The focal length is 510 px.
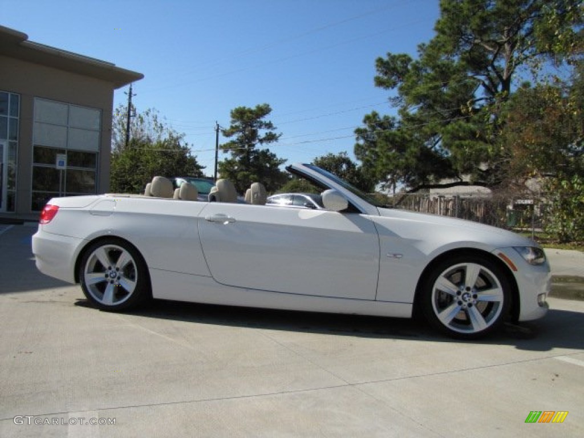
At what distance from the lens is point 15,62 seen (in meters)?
19.6

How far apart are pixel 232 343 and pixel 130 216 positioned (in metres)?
1.73

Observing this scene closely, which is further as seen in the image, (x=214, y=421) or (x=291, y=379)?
(x=291, y=379)

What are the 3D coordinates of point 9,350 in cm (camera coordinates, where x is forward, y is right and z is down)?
(389, -216, 101)

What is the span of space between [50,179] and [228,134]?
1011 inches

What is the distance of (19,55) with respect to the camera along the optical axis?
19.2 metres

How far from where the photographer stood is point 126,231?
16.4 ft

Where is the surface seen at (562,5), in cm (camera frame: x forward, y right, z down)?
(2302, 1225, -966)

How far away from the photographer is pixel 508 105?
2027 cm

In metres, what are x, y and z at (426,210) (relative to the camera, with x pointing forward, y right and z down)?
(23.86, 6.34, -0.42)

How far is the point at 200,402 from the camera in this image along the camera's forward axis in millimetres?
3090

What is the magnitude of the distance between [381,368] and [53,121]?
20.9 m

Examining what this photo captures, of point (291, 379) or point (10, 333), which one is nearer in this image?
point (291, 379)

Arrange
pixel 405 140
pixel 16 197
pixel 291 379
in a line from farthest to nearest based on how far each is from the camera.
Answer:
pixel 405 140, pixel 16 197, pixel 291 379

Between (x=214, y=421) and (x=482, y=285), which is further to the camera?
(x=482, y=285)

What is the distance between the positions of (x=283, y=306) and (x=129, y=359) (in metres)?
1.45

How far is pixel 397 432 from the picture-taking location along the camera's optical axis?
2.80 meters

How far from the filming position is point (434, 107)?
28.7 m

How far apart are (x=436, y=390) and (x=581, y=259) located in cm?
1071

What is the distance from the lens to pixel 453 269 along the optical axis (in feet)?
14.7

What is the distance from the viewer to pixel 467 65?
28500 mm

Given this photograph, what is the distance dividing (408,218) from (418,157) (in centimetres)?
2458

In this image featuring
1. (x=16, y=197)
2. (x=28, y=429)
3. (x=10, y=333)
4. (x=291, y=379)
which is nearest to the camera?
(x=28, y=429)
